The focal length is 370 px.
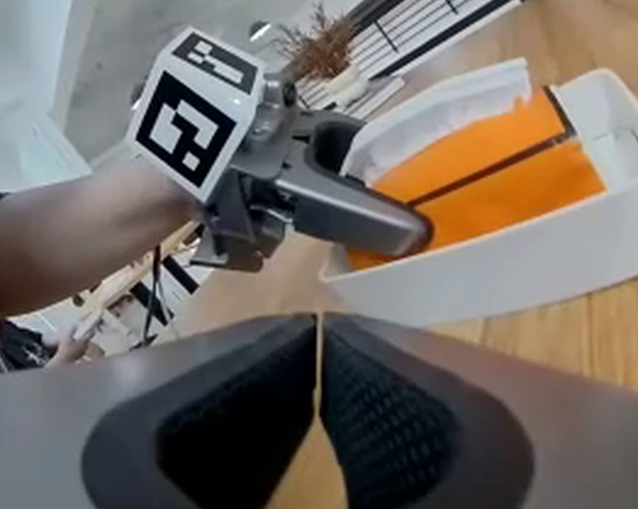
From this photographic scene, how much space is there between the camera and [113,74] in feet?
16.158

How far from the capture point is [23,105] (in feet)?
8.632

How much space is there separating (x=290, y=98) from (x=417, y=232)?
0.125 metres

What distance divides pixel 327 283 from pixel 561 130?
0.180 m

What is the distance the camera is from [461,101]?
0.176m

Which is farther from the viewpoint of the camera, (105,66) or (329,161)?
(105,66)

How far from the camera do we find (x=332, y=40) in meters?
0.827

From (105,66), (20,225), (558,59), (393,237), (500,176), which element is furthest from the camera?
(105,66)

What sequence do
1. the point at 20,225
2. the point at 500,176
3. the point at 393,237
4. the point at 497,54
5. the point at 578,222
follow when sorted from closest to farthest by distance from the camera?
the point at 578,222 → the point at 500,176 → the point at 393,237 → the point at 20,225 → the point at 497,54

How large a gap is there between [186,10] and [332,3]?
2.751 m

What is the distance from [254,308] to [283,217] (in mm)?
268

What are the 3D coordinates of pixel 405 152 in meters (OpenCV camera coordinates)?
(0.052, -0.059, 0.209)

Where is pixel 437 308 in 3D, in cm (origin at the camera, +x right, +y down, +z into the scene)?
(7.6, 3.7, 24.3)

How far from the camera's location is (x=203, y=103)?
0.577 feet

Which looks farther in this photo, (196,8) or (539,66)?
(196,8)

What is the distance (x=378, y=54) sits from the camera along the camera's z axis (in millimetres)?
5818

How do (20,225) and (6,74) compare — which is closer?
(20,225)

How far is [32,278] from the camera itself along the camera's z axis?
0.950ft

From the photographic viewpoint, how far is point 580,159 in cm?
15.1

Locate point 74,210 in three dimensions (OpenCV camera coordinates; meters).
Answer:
(-0.201, -0.025, 0.272)

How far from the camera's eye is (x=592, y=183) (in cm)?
15.3

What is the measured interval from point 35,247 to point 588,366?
1.274 ft

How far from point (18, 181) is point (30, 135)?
17.35 inches
